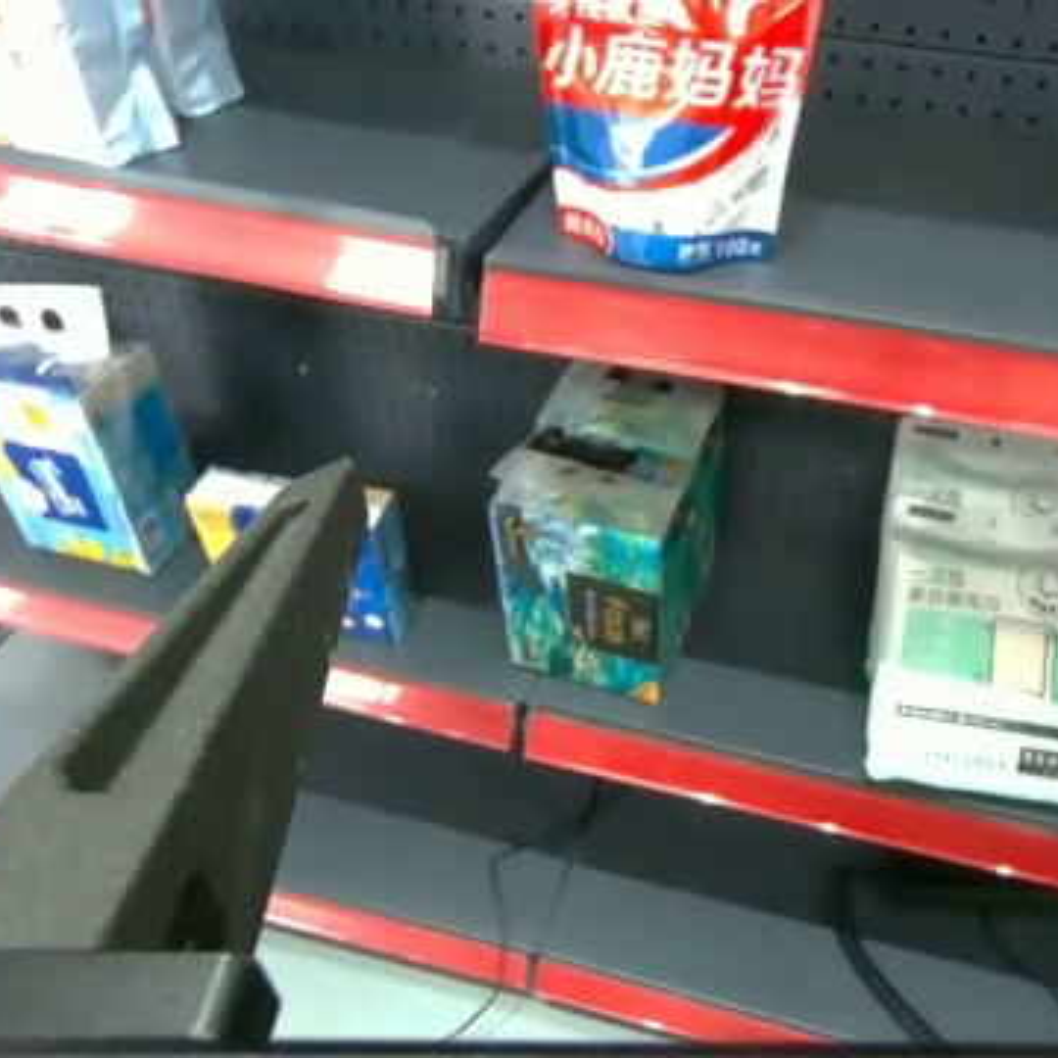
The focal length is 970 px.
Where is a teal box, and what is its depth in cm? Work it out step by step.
Location: (69, 421)
Edge pixels: (40, 350), (120, 565)
Size in the image = sqrt((120 - 40)**2 + (565 - 350)**2) = 229 px
Real size ~ 18.7 cm
Distance = focal length * real size / size in the image = 970 * 18.7 / 229 = 79.2 cm
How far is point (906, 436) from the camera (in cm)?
84.5
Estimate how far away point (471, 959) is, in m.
0.965
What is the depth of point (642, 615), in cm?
71.6
